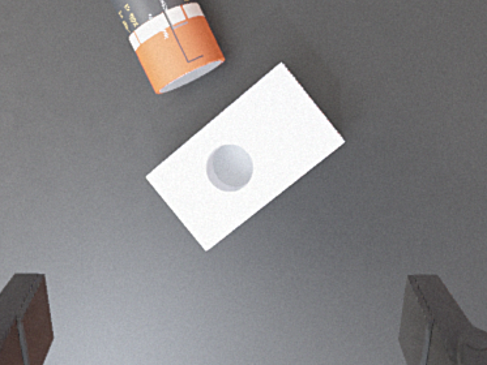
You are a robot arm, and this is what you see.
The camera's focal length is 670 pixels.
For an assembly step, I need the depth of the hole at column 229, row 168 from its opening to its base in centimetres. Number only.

2.1

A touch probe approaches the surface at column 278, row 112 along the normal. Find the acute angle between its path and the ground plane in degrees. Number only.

90

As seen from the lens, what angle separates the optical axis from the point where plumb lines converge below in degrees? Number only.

9

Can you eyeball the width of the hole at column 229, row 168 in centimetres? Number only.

2.1

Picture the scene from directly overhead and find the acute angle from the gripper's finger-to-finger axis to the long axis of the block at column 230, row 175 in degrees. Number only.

39

